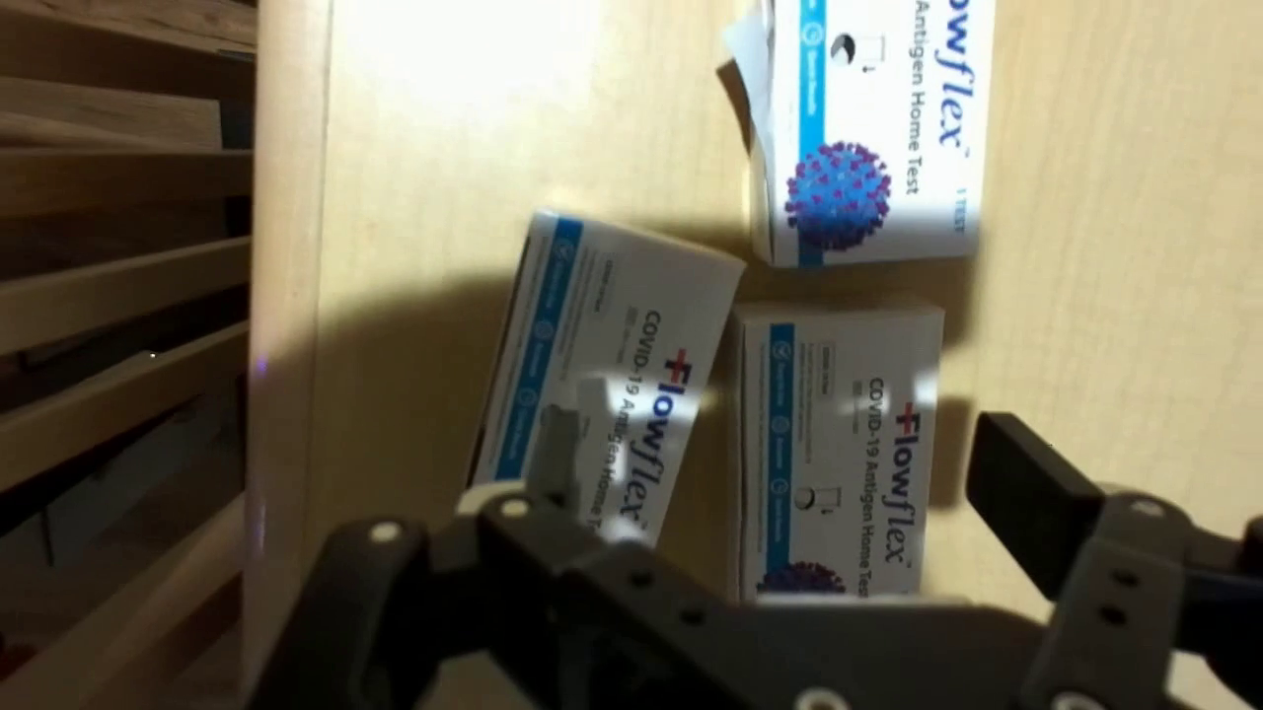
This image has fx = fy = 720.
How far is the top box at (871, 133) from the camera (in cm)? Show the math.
Physical size ≈ 6.6 cm
Edges: (756, 133), (985, 133)
Size in pixels = 985 - 756 = 229 px
Distance = focal length · physical size / size in pixels = 720 · 6.6 / 229 = 20.8 cm
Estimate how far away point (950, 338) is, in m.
0.262
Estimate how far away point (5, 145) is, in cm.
27.8
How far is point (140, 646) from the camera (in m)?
0.292
